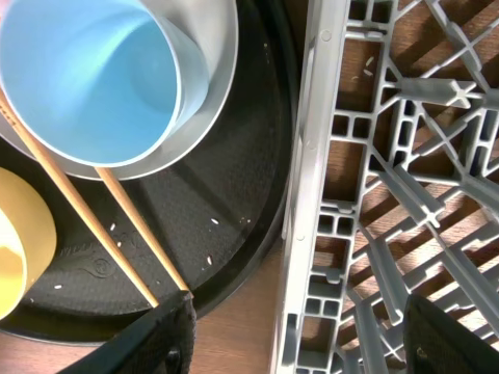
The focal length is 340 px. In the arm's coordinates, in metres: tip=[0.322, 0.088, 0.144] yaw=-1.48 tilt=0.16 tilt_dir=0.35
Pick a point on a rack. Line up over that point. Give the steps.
Rack: at (463, 156)
Spot straight below the gripper: (298, 235)
Offset right in the picture ~ 0.104 m
Offset up in the picture ~ 0.019 m
Picture right, in the arm's axes = (cos(yaw), sin(yaw)) = (cos(-1.48), sin(-1.48)) = (0.091, -0.996)
Picture up, in the arm's axes = (-sin(yaw), cos(yaw)) = (0.996, 0.091)
Move = offset right * picture right + offset up * picture up = 0.104 * (0.091, -0.996) + 0.019 * (0.996, 0.091) = (0.028, -0.102) m
New position = tip + move = (0.322, 0.088) + (0.028, -0.102) = (0.350, -0.014) m
Distance to move = sqrt(0.028**2 + (-0.102)**2) = 0.106 m
Lined up to begin with (within 0.02 m)? 0.106 >= 0.02, so no
